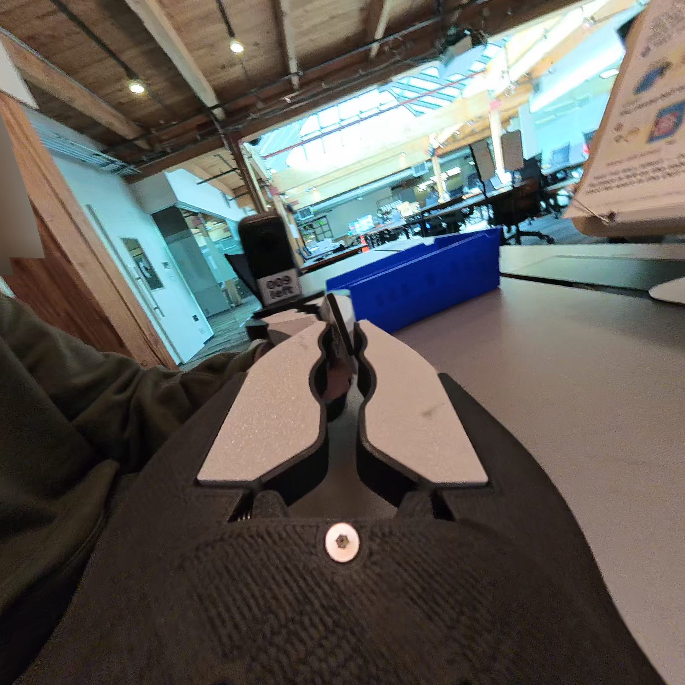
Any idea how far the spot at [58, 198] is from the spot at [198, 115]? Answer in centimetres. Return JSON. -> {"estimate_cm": 471.8}
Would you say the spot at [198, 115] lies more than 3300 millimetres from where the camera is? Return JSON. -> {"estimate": true}
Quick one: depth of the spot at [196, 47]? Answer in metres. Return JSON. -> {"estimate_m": 3.345}
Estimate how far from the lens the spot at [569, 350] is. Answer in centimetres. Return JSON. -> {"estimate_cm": 28.2}
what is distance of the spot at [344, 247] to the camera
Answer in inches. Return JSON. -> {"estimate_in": 140.0}
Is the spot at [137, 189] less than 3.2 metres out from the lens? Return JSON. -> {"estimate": false}
